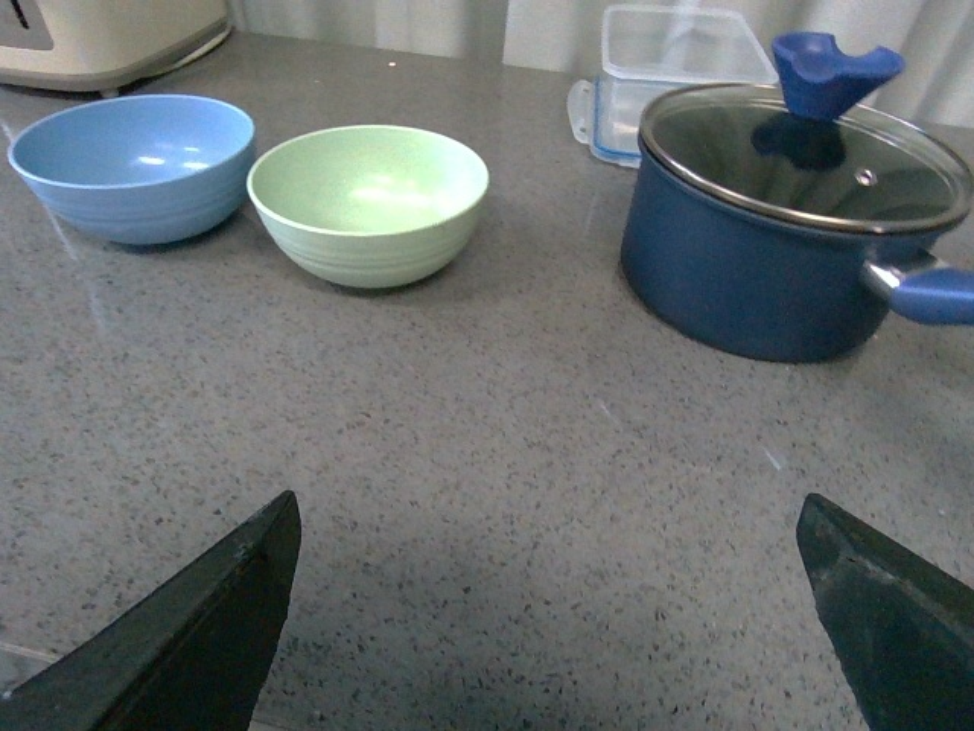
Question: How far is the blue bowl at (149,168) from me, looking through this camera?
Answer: 0.411 meters

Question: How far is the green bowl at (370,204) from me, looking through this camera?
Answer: 0.389 meters

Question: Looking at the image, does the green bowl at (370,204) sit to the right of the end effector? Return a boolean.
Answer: false

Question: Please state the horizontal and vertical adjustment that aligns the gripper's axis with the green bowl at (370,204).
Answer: left 0.084 meters / down 0.032 meters

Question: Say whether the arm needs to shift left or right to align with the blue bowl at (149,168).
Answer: left

